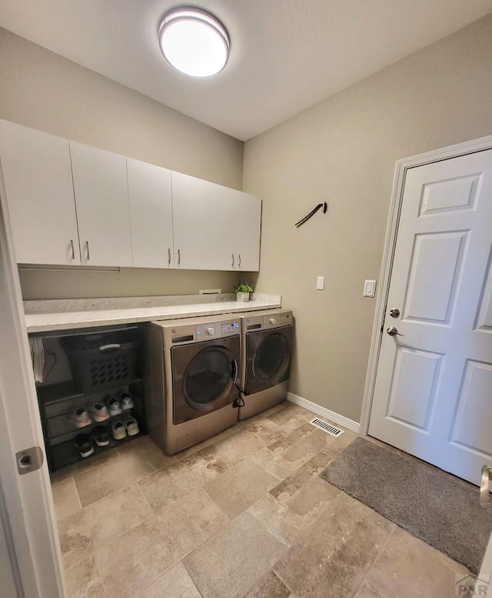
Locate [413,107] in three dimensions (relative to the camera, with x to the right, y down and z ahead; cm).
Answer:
(109, -125, 157)

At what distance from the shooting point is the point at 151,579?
1020 millimetres

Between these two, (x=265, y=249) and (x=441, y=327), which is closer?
(x=441, y=327)

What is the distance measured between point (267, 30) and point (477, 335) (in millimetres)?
2211

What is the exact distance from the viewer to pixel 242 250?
98.7 inches

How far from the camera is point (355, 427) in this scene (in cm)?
201

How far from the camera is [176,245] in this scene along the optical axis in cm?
207

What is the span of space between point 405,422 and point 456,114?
2.04 metres

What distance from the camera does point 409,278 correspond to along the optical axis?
167cm

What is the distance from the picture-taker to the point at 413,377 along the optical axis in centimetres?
172

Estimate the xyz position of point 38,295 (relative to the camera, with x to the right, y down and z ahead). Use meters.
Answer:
(-1.48, -0.03, 1.72)

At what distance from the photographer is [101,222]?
1.70 meters

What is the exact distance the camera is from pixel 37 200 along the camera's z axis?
146 cm

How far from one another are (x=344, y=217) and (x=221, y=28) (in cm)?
142

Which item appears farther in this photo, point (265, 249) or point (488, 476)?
point (265, 249)

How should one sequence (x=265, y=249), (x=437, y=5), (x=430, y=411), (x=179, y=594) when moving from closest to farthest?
(x=179, y=594) → (x=437, y=5) → (x=430, y=411) → (x=265, y=249)

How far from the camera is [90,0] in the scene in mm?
1275

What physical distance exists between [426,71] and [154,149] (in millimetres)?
2025

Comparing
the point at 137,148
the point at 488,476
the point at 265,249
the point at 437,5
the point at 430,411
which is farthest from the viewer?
the point at 265,249

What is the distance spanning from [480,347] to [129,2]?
2.77 metres

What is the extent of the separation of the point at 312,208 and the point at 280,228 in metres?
0.39

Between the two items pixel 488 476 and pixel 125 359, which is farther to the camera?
pixel 125 359

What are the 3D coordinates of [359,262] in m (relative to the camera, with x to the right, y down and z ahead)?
(0.89, -0.28, 1.90)
